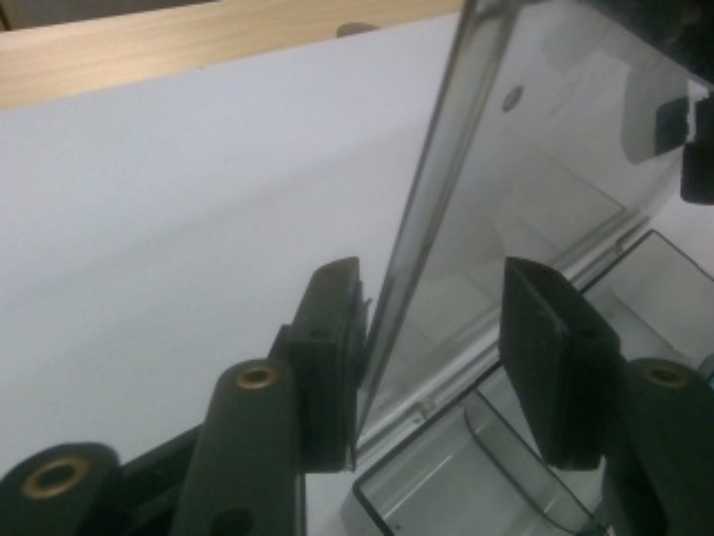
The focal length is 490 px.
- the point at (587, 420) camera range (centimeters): 7
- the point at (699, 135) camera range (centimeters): 18
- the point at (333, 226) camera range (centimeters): 24
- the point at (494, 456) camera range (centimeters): 19
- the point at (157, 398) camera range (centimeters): 18
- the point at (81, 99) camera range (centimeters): 26
